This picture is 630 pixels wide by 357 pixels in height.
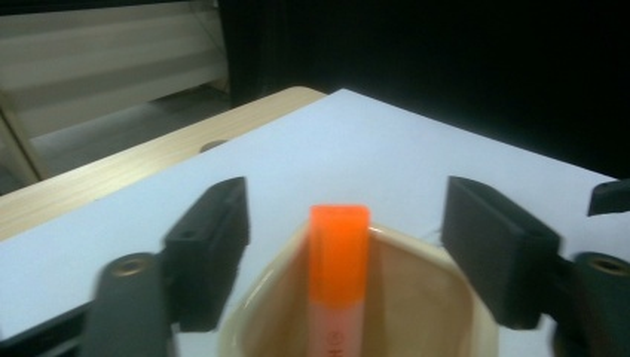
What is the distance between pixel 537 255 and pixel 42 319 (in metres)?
0.273

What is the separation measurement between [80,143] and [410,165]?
5.640 feet

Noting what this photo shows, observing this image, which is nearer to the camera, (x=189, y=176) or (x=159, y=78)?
(x=189, y=176)

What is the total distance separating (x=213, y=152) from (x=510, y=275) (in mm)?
347

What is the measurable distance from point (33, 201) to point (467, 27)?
794 millimetres

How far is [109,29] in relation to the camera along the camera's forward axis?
4.010ft

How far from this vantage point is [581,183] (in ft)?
1.212

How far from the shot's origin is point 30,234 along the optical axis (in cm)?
26.0

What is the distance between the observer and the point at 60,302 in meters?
0.216

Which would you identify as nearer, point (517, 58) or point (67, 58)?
point (517, 58)

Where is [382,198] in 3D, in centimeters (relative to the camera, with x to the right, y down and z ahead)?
(6.8, 2.0, 32.6)

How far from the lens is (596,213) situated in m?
0.227

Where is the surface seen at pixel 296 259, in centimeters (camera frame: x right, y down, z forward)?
(-0.7, 3.2, 12.8)

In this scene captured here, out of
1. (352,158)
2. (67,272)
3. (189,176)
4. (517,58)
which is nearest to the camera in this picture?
(67,272)

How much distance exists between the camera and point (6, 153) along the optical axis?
3.635ft

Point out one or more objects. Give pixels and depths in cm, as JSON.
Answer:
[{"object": "orange-capped highlighter", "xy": [339, 274], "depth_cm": 12.8}]

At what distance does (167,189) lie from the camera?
0.316 m

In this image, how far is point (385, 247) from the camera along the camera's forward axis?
0.457 feet
